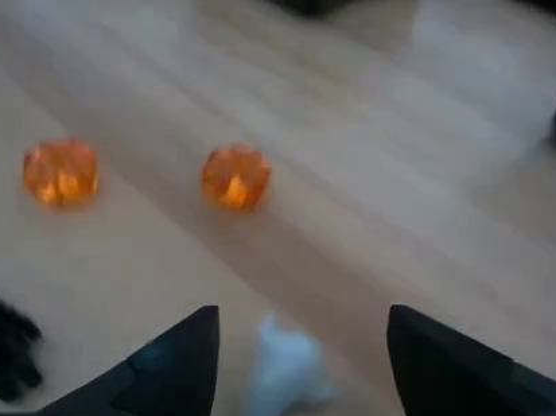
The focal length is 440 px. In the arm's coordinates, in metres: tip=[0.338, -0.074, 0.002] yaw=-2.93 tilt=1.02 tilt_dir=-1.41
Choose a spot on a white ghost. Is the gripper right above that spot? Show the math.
White ghost: pixel (290, 383)
Spot straight below the gripper: (301, 338)
Gap right in the picture ≈ -0.004 m
Gap up in the picture ≈ -0.013 m
Picture right, in the arm's axes = (cos(yaw), sin(yaw)) = (cos(-2.93), sin(-2.93)) = (-0.978, -0.210)
Picture up, in the arm's axes = (-sin(yaw), cos(yaw)) = (0.210, -0.978)
Move = gap right × picture right + gap up × picture up = -0.004 × (-0.978, -0.210) + (-0.013) × (0.210, -0.978) = (0.001, 0.014) m
Goal = tip + move = (0.338, -0.074) + (0.001, 0.014) = (0.339, -0.060) m
Length of the move = √(0.001² + 0.014²) = 0.014 m
Lined up (within 0.02 m)? 0.014 < 0.02, so yes
